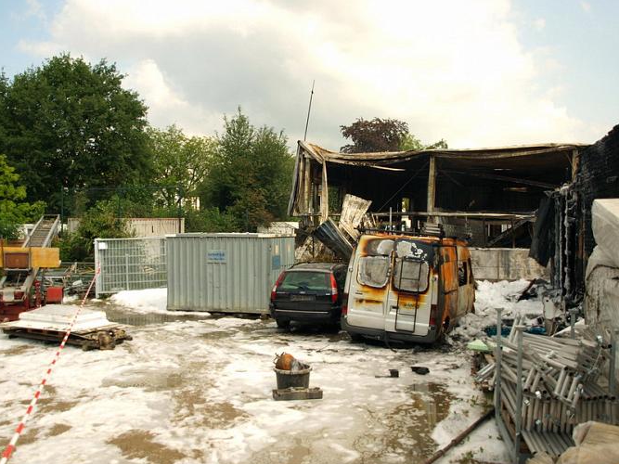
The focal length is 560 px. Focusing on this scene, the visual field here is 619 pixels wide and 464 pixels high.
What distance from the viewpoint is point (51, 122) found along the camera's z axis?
37.9m

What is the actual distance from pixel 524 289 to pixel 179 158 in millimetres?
47744

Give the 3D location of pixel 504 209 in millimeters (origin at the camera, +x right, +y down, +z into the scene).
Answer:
(9290, -1084, 26515)

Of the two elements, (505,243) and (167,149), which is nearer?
(505,243)

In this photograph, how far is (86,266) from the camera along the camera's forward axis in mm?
24069

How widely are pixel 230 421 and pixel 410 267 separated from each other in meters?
4.89

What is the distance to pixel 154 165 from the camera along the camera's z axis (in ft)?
146

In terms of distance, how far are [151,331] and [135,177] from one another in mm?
30639

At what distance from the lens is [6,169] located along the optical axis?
3227 centimetres

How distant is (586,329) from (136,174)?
39.0m

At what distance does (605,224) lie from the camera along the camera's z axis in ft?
17.7

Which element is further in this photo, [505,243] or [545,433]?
[505,243]

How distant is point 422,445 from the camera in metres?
5.95

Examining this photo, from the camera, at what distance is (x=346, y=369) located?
360 inches

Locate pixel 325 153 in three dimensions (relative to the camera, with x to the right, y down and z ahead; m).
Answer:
(0.57, -2.81, 20.01)

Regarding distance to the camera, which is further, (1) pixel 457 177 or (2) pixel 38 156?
(2) pixel 38 156

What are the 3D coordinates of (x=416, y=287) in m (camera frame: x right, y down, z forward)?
(1.97, 1.02, 10.25)

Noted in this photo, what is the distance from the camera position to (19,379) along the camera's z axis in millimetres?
8665

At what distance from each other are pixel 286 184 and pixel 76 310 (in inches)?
1337

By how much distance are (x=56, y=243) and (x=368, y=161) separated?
625 inches

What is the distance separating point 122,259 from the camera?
19.2 metres

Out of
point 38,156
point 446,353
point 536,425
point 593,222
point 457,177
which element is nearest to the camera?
point 536,425

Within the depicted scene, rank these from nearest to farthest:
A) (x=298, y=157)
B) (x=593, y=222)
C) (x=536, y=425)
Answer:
(x=536, y=425) < (x=593, y=222) < (x=298, y=157)
